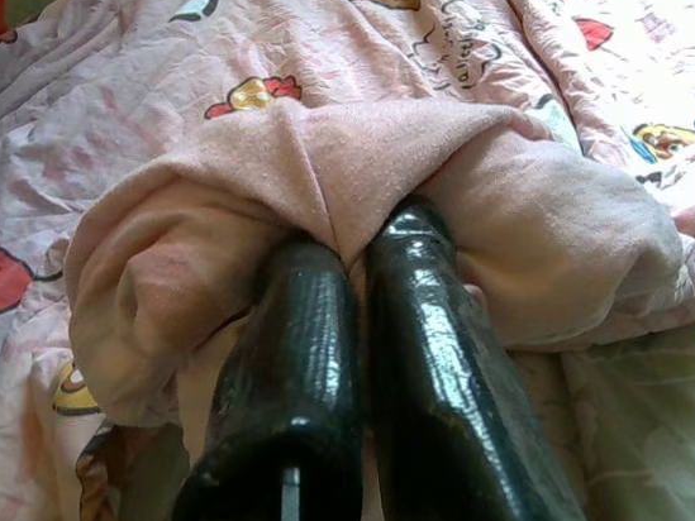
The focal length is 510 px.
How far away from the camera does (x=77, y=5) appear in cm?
61.0

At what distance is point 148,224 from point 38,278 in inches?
12.36

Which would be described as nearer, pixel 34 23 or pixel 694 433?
pixel 694 433

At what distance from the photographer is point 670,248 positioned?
0.11 meters

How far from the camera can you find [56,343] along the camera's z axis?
1.027 ft

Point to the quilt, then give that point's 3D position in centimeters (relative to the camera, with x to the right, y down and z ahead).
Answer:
[353,157], at (0.1, -1.9, 9.4)

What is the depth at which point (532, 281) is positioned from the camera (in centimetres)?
10.3

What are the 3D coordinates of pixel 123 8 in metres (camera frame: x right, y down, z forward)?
(-0.280, -0.315, 0.611)

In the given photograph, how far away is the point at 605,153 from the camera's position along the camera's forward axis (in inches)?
17.29

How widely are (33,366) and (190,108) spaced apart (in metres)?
0.30

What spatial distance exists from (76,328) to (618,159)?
0.44 metres

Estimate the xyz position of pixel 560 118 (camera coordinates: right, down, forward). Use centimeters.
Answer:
(18.3, -12.3, 43.7)

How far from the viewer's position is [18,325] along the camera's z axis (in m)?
0.35

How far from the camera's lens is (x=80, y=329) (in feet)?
0.40

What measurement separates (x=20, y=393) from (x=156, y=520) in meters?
0.11

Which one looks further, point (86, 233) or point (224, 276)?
point (86, 233)

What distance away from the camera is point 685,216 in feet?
1.05

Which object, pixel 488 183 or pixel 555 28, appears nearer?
pixel 488 183
